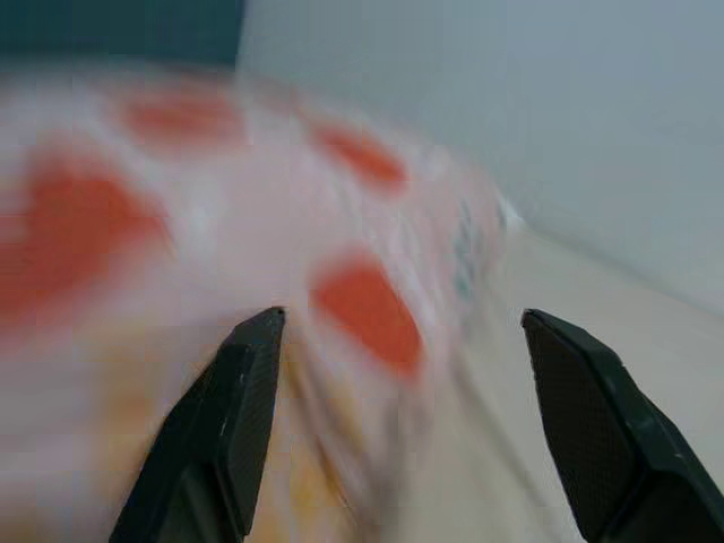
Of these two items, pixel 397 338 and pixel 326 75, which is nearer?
pixel 397 338

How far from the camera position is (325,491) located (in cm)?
11.9

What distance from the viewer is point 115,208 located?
0.115m

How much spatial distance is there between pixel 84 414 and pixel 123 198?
5.6 cm

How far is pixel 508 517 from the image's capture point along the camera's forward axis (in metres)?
0.299

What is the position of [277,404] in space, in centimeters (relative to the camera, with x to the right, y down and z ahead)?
(-2.2, 3.5, 11.5)

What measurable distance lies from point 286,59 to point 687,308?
0.827m

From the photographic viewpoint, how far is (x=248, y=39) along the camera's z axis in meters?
0.812

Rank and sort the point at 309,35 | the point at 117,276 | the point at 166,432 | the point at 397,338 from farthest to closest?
the point at 309,35 > the point at 397,338 > the point at 117,276 > the point at 166,432

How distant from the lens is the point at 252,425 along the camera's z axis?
0.265ft

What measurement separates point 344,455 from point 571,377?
62 millimetres

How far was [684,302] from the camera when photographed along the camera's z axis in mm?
776

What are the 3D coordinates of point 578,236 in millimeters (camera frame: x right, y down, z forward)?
(376, -49, 797)

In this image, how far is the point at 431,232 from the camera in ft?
0.749

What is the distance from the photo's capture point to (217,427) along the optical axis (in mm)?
70

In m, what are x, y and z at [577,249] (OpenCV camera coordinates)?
(0.376, -0.027, 0.800)

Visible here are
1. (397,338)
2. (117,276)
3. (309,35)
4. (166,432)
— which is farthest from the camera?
(309,35)

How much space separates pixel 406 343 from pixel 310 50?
79.4 centimetres

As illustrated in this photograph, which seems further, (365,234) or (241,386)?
(365,234)

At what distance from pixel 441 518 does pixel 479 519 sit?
2.8cm

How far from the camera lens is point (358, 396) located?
0.411ft

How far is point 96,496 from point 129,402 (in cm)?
1.7

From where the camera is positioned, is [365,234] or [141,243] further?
[365,234]
